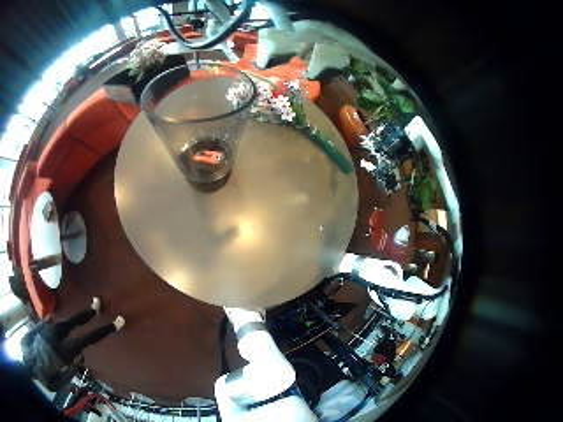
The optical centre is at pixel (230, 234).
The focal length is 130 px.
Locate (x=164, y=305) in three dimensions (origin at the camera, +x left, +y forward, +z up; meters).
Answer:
(0.595, 1.060, -0.661)

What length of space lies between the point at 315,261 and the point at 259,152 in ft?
1.29

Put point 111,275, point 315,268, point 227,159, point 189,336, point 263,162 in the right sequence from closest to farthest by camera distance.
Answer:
point 227,159, point 263,162, point 315,268, point 111,275, point 189,336

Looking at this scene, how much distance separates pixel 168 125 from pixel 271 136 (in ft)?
1.27

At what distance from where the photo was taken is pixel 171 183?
0.32 meters

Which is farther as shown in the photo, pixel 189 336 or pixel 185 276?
pixel 189 336

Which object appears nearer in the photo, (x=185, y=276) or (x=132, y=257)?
(x=185, y=276)

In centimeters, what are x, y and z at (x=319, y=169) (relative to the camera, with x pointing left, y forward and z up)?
(-31.6, 37.0, 22.5)

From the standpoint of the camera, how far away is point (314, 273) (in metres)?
0.39

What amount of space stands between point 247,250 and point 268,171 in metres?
0.24

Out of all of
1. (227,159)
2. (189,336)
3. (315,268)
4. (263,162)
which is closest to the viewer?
(227,159)

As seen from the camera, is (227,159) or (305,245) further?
(305,245)

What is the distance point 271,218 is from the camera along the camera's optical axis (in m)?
0.36

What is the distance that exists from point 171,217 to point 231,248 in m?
0.18

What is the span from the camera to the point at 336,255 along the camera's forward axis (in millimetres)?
400

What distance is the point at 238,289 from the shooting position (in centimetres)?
35.9

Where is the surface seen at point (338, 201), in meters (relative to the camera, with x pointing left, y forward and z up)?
(-0.407, 0.387, 0.122)

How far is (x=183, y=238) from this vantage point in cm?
33.1

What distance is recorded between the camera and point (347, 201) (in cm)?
39.4

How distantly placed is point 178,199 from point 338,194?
54.6 centimetres

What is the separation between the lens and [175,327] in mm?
1074

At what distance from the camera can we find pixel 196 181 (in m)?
0.24

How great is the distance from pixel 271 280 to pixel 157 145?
52.2 centimetres
